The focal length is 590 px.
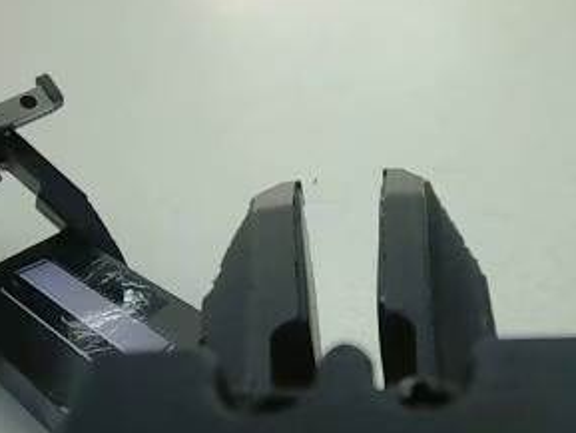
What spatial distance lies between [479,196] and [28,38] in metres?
0.42

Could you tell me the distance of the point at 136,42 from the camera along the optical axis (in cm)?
50.2

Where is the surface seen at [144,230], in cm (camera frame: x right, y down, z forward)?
(-6.9, 0.7, 29.9)

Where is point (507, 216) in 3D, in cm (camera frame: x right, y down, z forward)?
(10.3, 0.0, 27.0)

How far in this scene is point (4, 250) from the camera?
302 mm

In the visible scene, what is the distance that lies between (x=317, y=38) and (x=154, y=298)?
296mm

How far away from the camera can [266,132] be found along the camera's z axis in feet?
1.18

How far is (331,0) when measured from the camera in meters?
0.53

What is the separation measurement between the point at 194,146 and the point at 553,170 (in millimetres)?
202

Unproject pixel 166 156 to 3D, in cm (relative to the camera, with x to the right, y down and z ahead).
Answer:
(-6.9, -3.4, 35.1)

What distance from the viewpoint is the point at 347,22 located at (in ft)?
1.60

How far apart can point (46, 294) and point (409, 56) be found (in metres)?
0.29

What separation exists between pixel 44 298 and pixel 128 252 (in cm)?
5.3

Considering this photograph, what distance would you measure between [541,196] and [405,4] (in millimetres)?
286

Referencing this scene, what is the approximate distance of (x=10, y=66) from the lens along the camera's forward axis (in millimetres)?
487

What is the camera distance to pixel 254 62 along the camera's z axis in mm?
444

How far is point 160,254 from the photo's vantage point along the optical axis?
0.28 m

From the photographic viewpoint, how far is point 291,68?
42.6 cm
